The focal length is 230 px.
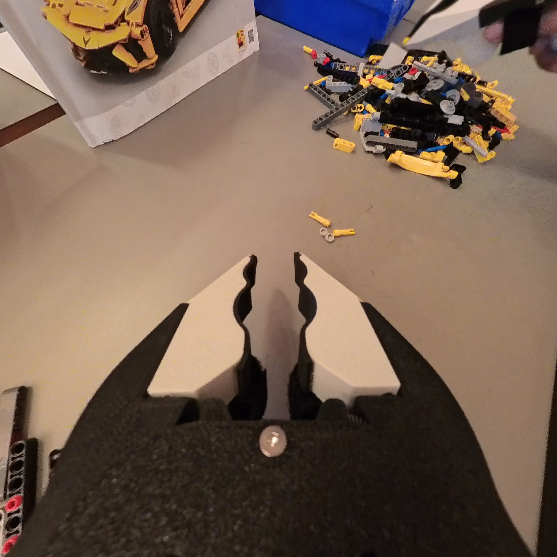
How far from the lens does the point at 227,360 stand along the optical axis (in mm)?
71

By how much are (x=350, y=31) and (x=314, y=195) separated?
292 mm

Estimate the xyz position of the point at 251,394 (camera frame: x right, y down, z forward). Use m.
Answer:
(-0.018, 0.078, 0.156)

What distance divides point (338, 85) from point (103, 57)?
25.1 centimetres

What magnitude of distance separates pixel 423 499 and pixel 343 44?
1.631 feet

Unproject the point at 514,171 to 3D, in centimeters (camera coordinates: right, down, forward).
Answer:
(28.4, -12.9, 28.1)

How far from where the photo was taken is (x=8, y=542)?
0.364ft

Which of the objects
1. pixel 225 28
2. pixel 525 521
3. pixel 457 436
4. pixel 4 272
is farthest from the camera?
pixel 225 28

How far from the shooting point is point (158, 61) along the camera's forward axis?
0.228 metres

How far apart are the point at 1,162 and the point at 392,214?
0.362 m

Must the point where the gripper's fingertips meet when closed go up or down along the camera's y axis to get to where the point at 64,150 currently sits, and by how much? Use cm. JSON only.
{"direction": "up", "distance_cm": 10.6}

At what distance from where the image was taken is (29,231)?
184mm

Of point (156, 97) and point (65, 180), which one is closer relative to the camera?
point (65, 180)

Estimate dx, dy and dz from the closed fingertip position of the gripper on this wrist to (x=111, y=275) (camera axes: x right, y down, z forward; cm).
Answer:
(-12.7, 1.2, 2.5)

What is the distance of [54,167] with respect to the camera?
0.211 m

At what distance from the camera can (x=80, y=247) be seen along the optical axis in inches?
7.24

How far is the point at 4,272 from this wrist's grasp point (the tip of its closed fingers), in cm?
20.0

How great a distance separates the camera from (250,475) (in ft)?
0.147

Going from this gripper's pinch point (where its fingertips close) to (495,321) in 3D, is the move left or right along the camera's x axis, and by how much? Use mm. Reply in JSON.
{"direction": "right", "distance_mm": 183}

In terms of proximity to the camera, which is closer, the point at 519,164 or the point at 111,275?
the point at 111,275

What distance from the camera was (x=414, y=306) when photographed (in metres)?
0.195

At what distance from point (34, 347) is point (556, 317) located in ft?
1.336

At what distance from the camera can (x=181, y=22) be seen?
23.0cm

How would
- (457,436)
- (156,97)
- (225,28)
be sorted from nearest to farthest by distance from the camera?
1. (457,436)
2. (156,97)
3. (225,28)

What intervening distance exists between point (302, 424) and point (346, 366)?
0.078 ft

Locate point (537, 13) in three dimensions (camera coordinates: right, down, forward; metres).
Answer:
(0.198, -0.202, 0.178)

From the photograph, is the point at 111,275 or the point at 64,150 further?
the point at 64,150
